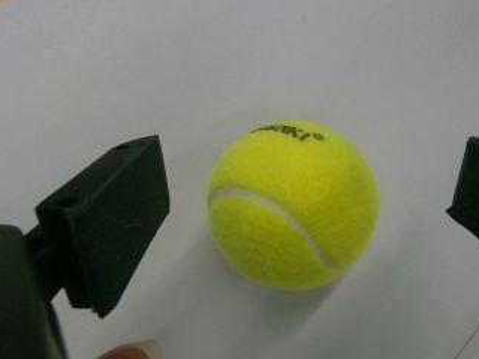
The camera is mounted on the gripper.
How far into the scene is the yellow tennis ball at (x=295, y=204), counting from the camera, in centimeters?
Around 10cm.

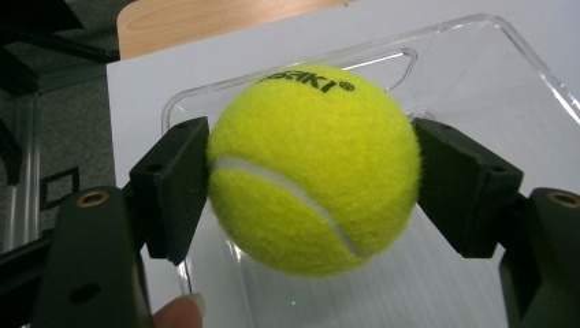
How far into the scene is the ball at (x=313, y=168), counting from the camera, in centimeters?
Around 8cm.

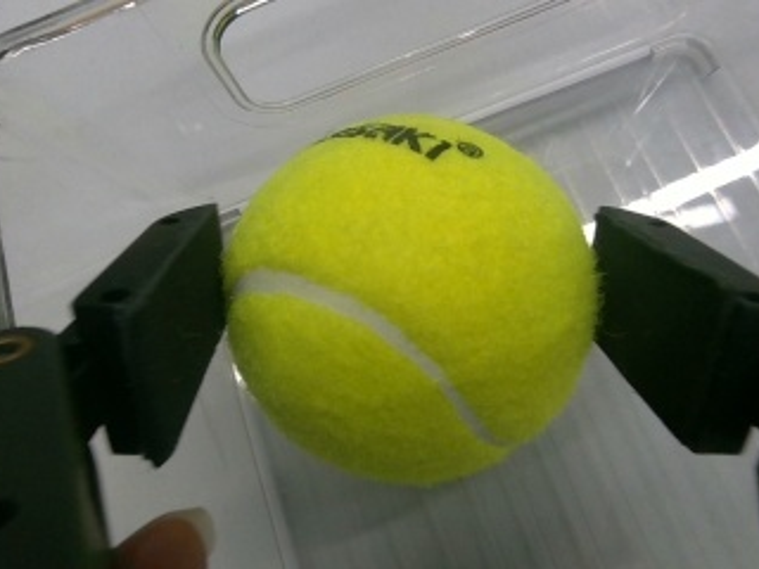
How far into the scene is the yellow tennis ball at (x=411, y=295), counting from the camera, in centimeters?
Around 8cm.

